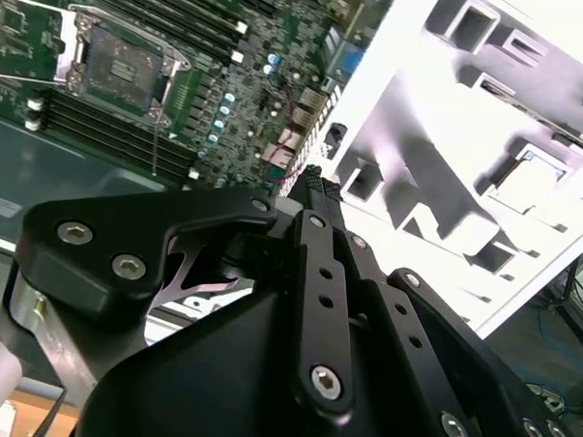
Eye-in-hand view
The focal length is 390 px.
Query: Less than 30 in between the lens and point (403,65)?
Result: Yes
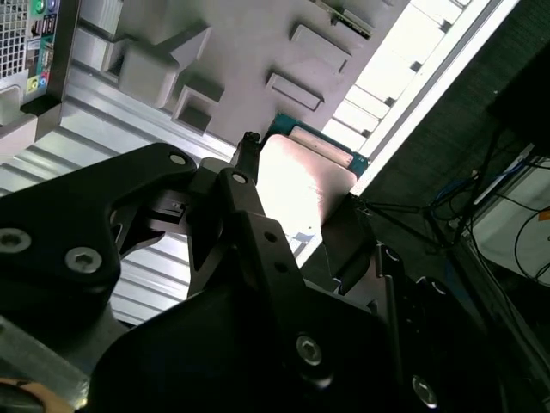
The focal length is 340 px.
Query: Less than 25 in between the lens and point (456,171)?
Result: No
